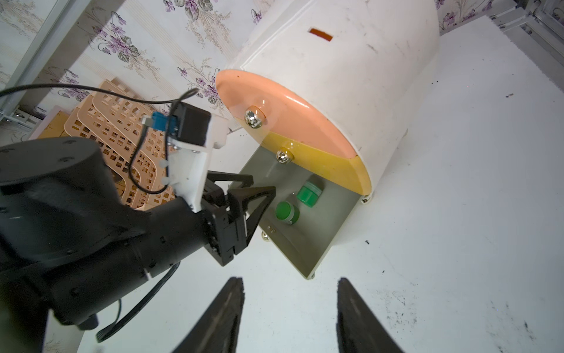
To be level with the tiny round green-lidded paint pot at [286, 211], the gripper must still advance 22 cm.
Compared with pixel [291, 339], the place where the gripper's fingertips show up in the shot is higher.
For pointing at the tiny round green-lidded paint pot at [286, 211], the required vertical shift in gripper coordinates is down.
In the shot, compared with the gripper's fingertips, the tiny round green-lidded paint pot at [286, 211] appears higher.
